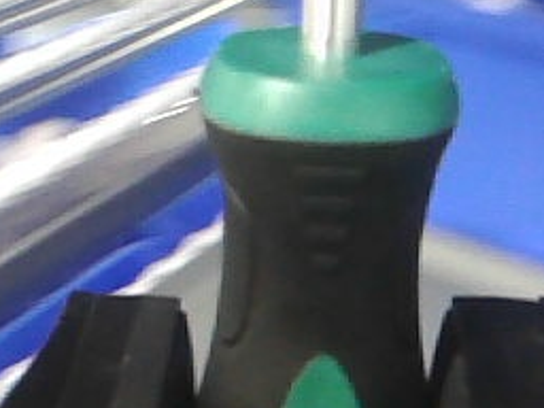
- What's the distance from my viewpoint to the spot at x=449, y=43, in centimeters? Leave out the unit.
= 55.1
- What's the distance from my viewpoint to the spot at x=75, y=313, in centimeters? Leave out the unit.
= 11.0
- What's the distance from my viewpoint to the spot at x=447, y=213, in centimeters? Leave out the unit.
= 61.2
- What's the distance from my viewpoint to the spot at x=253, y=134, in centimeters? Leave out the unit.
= 10.0
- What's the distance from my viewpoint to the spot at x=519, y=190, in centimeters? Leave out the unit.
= 57.8
